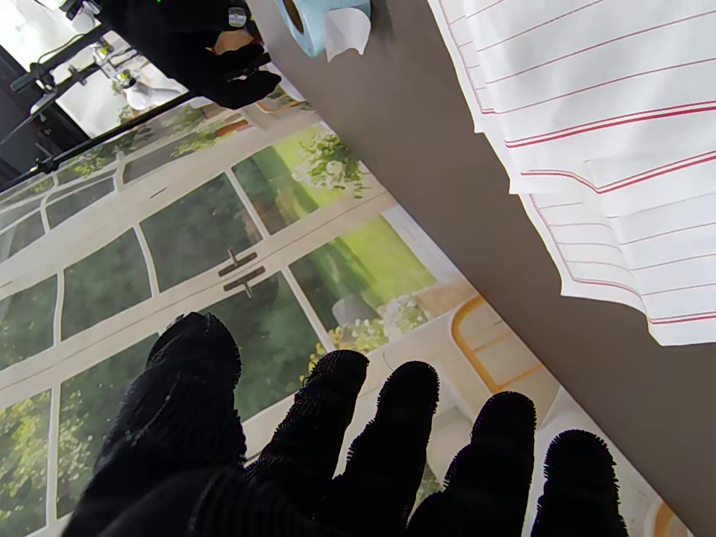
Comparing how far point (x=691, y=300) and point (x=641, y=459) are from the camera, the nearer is point (x=691, y=300).
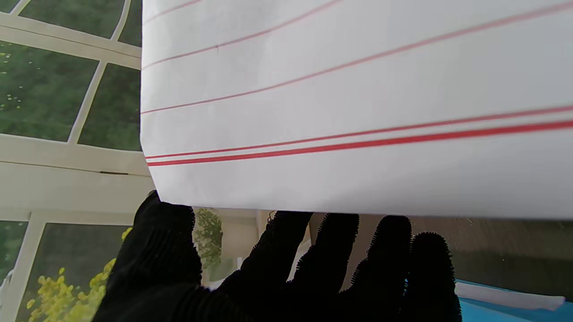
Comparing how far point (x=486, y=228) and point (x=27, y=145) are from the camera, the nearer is point (x=486, y=228).
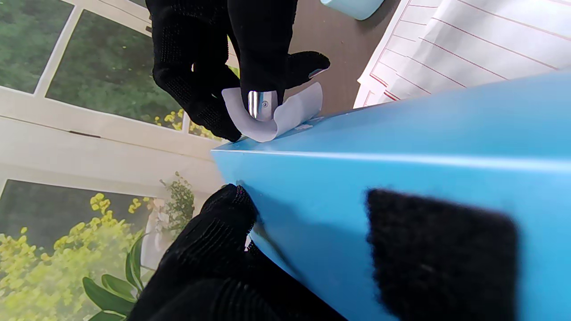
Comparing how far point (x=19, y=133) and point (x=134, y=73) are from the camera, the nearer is point (x=19, y=133).
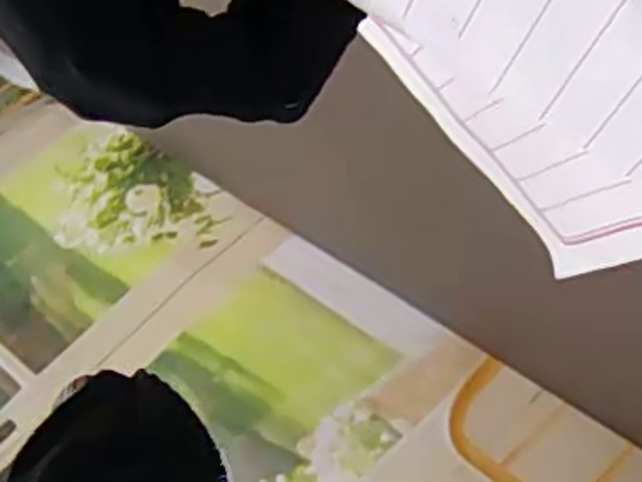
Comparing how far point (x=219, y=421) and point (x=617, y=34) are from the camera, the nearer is point (x=617, y=34).
